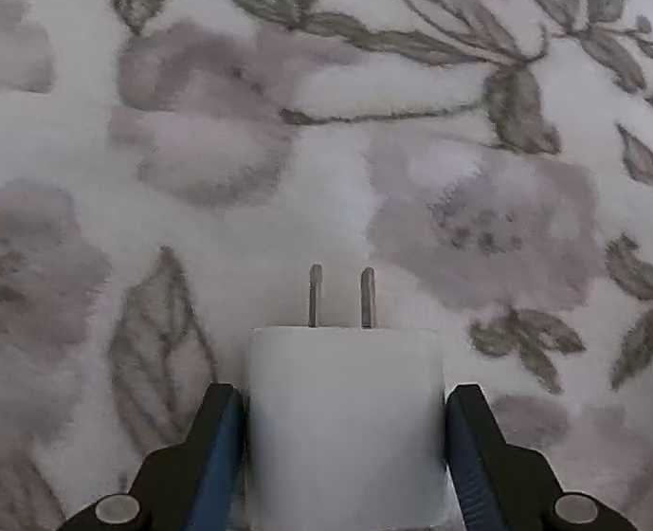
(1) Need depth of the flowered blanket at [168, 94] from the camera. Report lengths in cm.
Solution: 14.3
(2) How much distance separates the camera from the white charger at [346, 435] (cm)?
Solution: 11.2
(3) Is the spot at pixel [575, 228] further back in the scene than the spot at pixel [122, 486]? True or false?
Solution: true
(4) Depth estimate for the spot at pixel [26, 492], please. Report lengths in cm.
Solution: 11.4
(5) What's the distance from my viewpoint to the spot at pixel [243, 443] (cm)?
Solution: 11.7
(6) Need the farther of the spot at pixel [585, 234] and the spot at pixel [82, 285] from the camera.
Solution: spot at pixel [585, 234]
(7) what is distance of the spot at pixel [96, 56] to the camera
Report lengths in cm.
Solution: 14.1
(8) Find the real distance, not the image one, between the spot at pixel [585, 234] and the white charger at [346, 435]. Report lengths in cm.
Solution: 10.3
